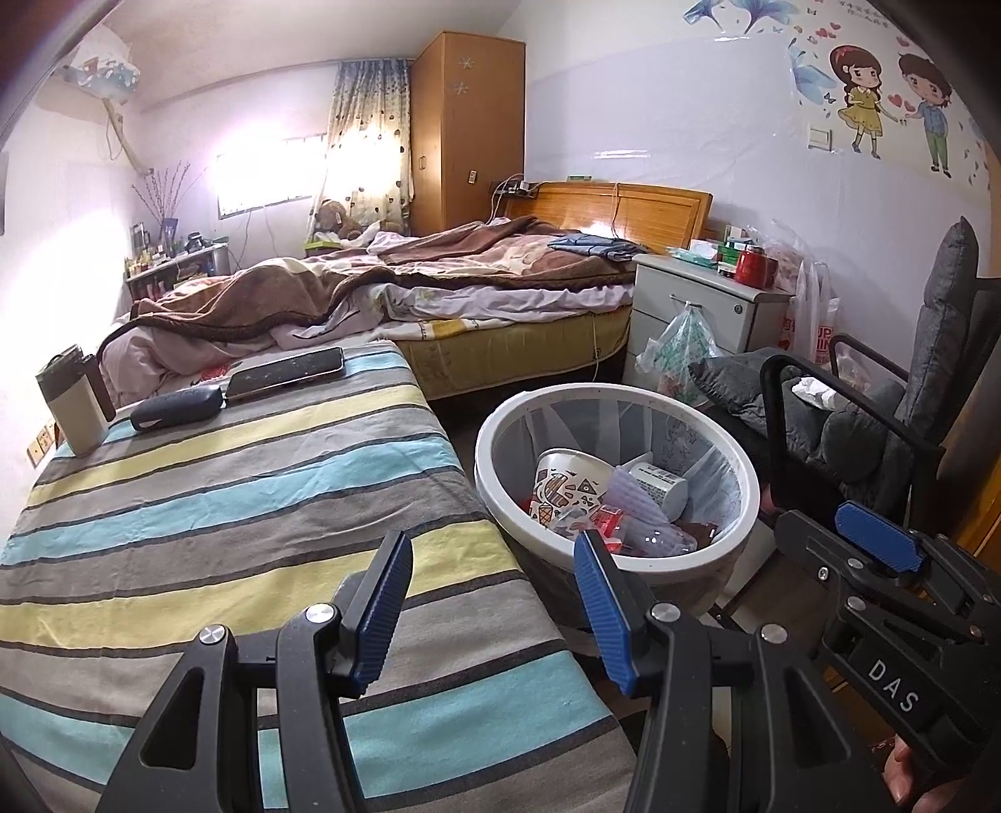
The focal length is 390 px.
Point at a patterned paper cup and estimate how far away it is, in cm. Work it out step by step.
Location: (564, 485)
Edges: (535, 478), (600, 503)
Span in the image = sqrt((600 - 535)**2 + (503 - 478)**2) = 70 px
Physical span ~ 5.5 cm
Depth = focal length * physical span / span in the image = 390 * 5.5 / 70 = 30.6 cm
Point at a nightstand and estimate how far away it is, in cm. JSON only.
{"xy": [707, 304], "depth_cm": 80.0}
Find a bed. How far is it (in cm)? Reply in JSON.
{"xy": [438, 282], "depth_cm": 98.8}
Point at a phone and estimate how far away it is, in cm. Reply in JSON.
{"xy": [285, 373], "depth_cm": 41.8}
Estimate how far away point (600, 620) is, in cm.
8.7
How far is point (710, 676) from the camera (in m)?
0.054
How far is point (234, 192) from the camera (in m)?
1.836
